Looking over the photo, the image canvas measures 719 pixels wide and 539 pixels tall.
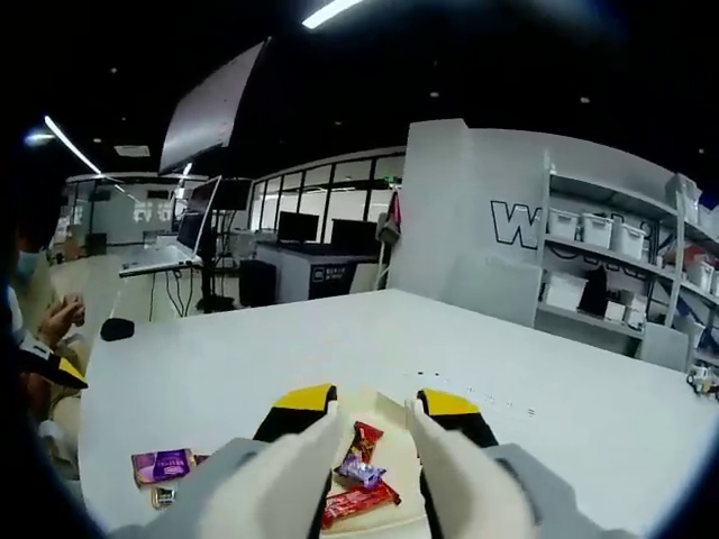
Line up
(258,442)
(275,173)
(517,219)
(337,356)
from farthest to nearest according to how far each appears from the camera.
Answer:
(275,173)
(517,219)
(337,356)
(258,442)

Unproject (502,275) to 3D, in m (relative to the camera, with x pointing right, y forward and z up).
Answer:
(0.607, 0.994, 0.030)

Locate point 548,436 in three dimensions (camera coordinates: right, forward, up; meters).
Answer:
(0.278, 0.235, -0.244)

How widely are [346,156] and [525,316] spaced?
13.175 feet

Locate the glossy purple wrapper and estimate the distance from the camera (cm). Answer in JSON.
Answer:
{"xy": [365, 473], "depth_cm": 17.8}

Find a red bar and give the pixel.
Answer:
(356, 501)

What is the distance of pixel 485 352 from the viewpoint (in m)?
0.549

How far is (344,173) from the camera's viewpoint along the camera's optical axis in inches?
156.94

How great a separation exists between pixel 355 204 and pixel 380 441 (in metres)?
3.978

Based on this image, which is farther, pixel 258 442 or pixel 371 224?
pixel 371 224

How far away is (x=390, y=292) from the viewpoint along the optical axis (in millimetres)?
1073

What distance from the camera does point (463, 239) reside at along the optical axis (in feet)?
8.089

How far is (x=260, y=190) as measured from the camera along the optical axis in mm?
5083

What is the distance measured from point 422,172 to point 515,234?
1.259m

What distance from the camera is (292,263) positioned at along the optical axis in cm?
227.2

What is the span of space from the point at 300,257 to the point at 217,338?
185.6 centimetres

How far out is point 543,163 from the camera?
6.053 feet

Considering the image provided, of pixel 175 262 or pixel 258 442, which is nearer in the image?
pixel 258 442

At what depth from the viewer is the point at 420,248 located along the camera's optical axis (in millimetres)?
2615

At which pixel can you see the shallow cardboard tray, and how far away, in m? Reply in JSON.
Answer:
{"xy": [396, 418], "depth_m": 0.278}
